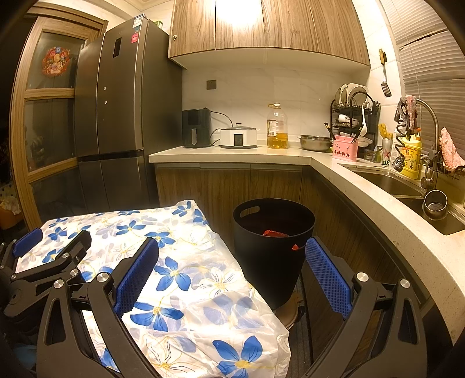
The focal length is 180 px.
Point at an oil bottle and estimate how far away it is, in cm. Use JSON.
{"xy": [277, 126], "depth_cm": 120.2}
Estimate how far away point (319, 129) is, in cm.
135.5
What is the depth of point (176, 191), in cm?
111.8
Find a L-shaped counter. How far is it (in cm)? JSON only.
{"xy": [232, 155], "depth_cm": 97.8}
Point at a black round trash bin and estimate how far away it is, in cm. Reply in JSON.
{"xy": [273, 256], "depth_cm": 37.9}
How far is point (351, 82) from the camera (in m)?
1.13
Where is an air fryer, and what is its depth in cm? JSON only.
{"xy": [196, 128], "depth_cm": 126.6}
